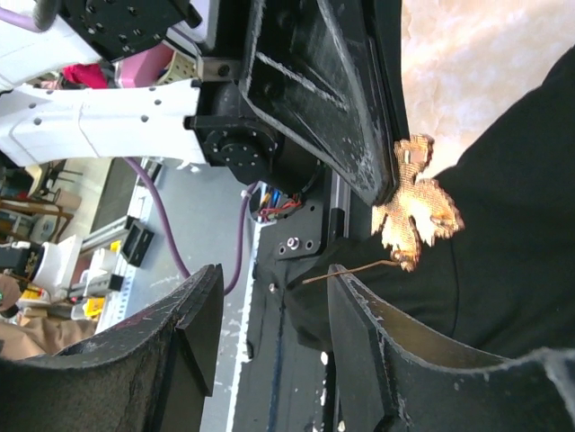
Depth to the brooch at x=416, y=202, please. 12.9 centimeters
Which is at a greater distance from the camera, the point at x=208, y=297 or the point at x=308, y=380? the point at x=308, y=380
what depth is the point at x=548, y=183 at 25.9 centimeters
